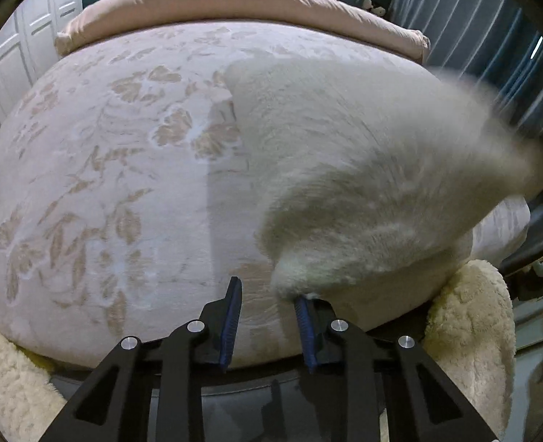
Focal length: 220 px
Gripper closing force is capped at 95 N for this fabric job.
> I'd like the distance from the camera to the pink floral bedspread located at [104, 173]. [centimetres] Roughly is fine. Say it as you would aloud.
Eighteen centimetres.
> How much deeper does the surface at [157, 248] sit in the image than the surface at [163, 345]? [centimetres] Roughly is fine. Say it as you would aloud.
Nine centimetres.
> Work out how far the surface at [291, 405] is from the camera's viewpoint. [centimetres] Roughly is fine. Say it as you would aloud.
Fourteen centimetres.
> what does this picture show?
A gripper with dark blue tips is at a plain grey cloth lying over a pale patterned sheet.
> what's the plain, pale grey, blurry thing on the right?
It's a piece of soft, draped cloth.
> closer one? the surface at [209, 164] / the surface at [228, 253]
The surface at [228, 253].
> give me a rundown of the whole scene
A pale sheet with a tan printed pattern covers a wide flat surface with a rolled edge at the far side. A plain grey cloth is draped over its right part, blurred towards the right edge. Black gripper parts with dark blue tips are at the bottom, with cream fluffy material at both lower corners.
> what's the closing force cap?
95 N
